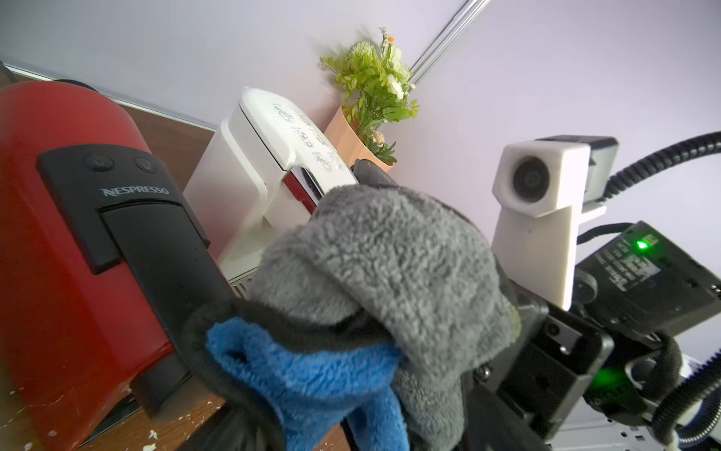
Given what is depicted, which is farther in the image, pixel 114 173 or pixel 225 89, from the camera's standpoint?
pixel 225 89

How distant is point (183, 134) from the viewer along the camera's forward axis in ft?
1.567

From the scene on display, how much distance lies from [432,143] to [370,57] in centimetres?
28.1

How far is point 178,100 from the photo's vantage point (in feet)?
1.632

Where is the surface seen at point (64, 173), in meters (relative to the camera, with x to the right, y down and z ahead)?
(-0.156, -0.034, 0.133)

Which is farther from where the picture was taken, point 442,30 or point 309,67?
point 442,30

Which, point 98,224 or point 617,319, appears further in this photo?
point 617,319

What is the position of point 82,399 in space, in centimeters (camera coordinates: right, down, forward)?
(-15.2, 8.1, 13.7)

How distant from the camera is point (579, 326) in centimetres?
12.0

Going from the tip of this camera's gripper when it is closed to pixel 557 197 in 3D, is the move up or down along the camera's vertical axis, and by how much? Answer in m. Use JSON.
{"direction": "up", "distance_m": 0.069}

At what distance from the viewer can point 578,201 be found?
11.7 cm

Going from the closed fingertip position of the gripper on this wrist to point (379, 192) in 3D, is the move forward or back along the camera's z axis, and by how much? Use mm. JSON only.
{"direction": "back", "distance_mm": 30}

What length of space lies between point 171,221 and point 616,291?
28.0 cm

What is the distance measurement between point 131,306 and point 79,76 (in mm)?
496

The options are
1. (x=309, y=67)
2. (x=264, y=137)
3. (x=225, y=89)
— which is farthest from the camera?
(x=309, y=67)

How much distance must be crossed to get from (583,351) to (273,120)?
0.272 metres

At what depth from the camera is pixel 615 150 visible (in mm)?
114

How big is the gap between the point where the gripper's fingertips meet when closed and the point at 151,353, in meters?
0.111

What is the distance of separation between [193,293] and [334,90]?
67.0cm

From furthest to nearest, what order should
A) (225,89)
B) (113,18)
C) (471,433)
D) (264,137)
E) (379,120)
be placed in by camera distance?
(379,120)
(225,89)
(113,18)
(264,137)
(471,433)

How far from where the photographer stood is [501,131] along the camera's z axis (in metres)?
0.671

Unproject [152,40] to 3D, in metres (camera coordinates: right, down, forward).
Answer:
(-0.335, -0.302, 0.406)

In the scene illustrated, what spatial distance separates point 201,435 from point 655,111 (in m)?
0.880

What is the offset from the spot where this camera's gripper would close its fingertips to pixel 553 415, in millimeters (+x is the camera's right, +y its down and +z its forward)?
(94, 29, 27)

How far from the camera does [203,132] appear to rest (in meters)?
0.517

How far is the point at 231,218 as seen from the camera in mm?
274

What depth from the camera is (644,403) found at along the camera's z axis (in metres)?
0.174
